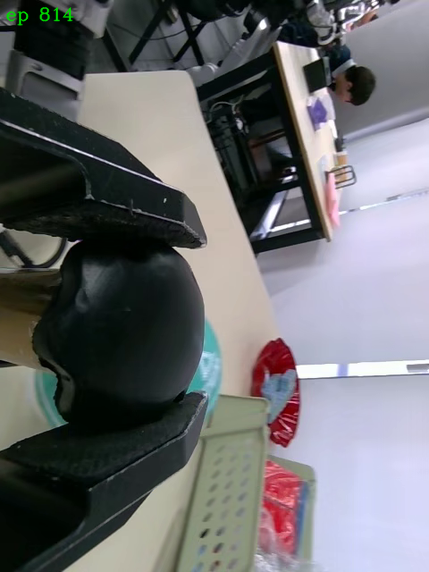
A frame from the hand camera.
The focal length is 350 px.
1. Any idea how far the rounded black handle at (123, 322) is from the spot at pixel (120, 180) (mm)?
27 mm
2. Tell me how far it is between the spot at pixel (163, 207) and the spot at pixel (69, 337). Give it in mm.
31 mm
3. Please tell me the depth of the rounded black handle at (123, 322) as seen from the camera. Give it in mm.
69 mm
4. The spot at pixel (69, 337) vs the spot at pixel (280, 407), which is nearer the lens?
The spot at pixel (69, 337)
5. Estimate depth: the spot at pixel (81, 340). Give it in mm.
64 mm
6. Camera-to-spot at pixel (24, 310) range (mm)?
73 mm
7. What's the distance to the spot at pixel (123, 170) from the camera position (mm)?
63 mm
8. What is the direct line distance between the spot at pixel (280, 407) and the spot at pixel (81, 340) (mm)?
735 mm
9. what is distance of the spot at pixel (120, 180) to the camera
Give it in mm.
62 mm
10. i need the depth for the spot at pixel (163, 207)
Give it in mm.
71 mm
